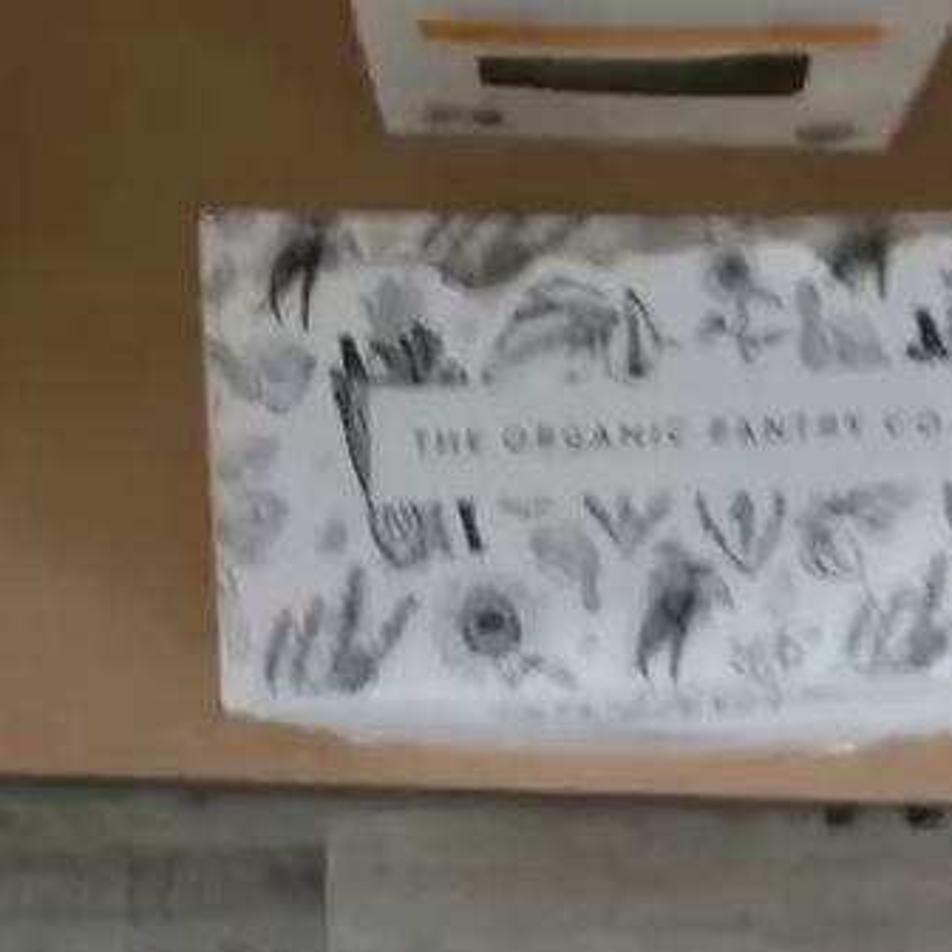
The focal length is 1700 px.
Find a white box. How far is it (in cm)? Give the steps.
Position in the image: (698, 69)
Endpoints: (372, 73), (930, 73)
Span in the image = 930 - 372 = 558 px
Physical span: about 11.9 cm
Depth = focal length * physical span / span in the image = 1700 * 11.9 / 558 = 36.3 cm
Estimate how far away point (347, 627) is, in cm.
21.7
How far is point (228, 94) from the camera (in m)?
0.41
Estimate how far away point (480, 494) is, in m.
0.21
